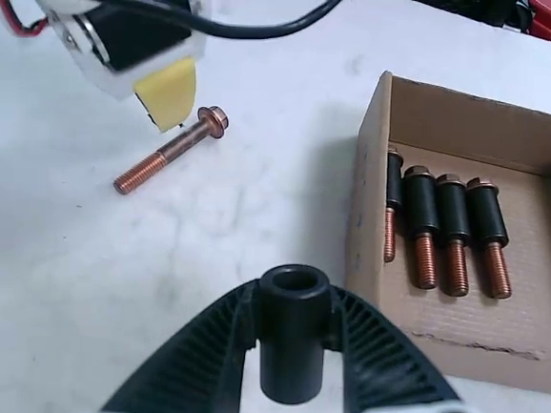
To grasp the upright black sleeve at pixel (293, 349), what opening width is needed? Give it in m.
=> 0.020 m
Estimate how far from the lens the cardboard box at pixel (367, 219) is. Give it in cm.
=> 20.6 cm
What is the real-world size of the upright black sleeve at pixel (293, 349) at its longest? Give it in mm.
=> 42 mm
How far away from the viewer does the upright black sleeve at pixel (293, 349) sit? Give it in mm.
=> 122 mm
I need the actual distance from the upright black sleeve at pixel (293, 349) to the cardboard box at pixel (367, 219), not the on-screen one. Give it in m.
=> 0.097 m
